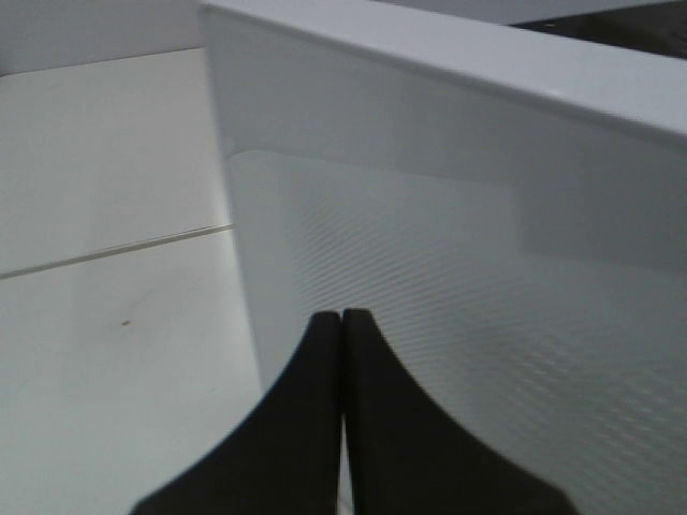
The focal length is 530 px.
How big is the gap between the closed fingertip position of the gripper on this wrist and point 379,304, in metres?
0.07

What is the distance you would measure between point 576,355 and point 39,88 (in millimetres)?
950

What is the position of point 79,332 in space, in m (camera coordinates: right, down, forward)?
(-0.206, 0.077, 0.420)

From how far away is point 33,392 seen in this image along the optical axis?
37.5 centimetres

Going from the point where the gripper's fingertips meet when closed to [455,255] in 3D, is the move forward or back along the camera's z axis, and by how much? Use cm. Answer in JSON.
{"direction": "forward", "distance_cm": 2.7}

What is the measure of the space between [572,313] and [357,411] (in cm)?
6.9

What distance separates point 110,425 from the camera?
34.8cm

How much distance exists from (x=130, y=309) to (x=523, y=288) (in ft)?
1.24

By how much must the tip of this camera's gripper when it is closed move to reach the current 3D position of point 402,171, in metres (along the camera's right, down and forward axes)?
(0.017, -0.049, 0.026)

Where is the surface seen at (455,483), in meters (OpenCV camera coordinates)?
(0.013, 0.028, 0.060)

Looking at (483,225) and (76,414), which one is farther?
(76,414)

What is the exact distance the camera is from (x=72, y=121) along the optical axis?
745mm

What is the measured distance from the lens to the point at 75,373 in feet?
1.27

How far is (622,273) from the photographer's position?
0.11 metres

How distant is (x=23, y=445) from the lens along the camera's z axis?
0.34 m

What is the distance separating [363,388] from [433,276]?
0.255 feet

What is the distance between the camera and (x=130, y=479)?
0.32 metres

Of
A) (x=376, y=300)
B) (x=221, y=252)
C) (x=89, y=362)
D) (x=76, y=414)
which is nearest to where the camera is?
(x=376, y=300)

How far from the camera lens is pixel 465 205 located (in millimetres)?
135

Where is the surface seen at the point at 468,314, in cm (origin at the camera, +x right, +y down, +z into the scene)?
(3.7, 2.4, 15.5)

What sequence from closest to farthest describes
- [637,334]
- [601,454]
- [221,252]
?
1. [637,334]
2. [601,454]
3. [221,252]

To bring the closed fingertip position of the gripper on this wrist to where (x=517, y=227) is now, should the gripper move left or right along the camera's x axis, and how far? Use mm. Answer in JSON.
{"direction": "right", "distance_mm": 42}

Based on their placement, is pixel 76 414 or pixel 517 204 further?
pixel 76 414

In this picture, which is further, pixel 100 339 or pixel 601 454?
pixel 100 339

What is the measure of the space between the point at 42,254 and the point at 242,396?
27.4 cm

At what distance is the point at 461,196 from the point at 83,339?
0.37 m

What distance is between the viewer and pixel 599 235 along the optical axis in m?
0.11
